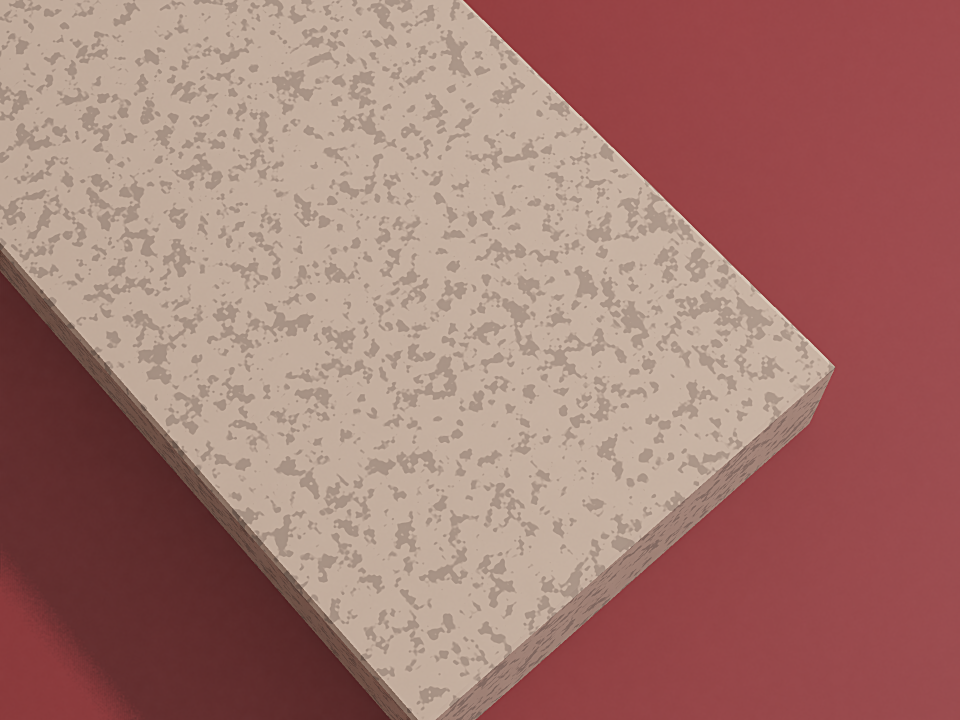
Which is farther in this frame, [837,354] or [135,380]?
[837,354]

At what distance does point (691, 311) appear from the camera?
35.8 centimetres

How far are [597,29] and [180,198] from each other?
0.336 feet

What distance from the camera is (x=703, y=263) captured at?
36.1cm

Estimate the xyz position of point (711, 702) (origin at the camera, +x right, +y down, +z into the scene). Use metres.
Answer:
(0.043, 0.063, 0.367)

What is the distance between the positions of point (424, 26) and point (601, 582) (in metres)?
0.112

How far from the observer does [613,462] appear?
34.8 centimetres

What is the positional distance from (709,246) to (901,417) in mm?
56

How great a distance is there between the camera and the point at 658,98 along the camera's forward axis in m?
0.411

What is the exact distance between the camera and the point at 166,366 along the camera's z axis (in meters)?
0.355

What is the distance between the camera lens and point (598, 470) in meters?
0.348

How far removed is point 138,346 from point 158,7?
0.070 metres

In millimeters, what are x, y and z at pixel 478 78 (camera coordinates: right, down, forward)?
(0, -53, 375)

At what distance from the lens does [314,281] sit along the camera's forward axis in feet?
1.184

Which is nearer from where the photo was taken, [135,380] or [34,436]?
[135,380]

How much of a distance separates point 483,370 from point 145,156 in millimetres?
76

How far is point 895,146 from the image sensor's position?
1.334 feet

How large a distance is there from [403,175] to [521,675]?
0.095 meters

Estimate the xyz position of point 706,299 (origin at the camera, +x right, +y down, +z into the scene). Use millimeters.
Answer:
(41, -11, 359)

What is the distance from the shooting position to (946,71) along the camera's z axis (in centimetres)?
41.2
